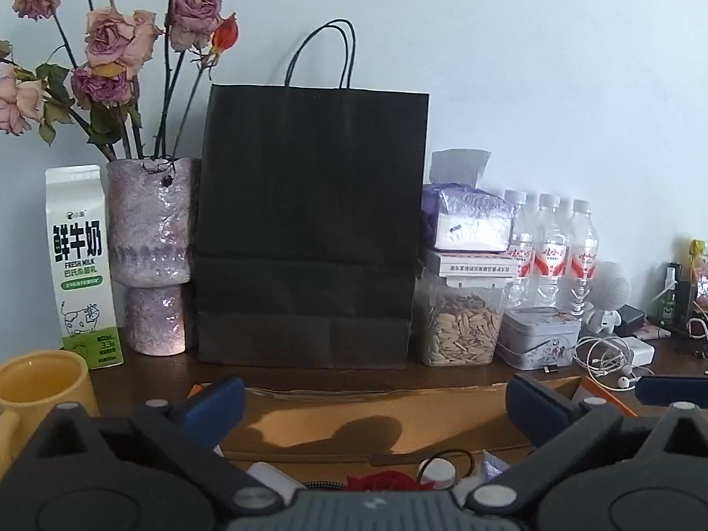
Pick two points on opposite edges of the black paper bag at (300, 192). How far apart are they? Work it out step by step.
Real size ≈ 24.7 cm
Endpoints: (200, 186), (419, 200)
Size in the image = √((419 - 200)² + (200 - 186)²) = 219 px
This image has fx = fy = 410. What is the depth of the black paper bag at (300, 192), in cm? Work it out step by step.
Depth = focal length · real size / size in the image = 410 · 24.7 / 219 = 46.2 cm
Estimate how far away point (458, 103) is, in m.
0.544
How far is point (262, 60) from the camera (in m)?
0.488
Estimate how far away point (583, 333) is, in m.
0.612
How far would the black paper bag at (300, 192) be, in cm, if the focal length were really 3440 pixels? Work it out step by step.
Depth = focal length · real size / size in the image = 3440 · 24.7 / 219 = 388.0 cm
